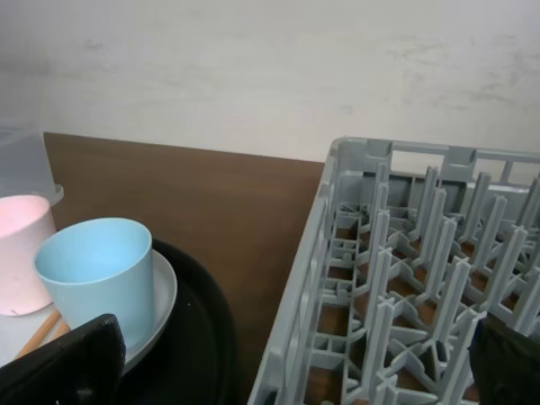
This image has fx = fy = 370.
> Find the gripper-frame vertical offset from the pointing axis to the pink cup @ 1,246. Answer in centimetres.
7 cm down
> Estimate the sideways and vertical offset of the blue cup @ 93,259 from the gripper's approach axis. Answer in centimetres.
16 cm left; 9 cm down
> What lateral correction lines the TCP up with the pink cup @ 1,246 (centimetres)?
22 cm left
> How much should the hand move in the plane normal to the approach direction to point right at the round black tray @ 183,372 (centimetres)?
8 cm left; 16 cm down
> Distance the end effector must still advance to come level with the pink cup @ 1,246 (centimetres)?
~16 cm
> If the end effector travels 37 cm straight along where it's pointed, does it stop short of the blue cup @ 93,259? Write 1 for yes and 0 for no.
0
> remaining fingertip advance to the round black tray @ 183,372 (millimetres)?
~120 mm
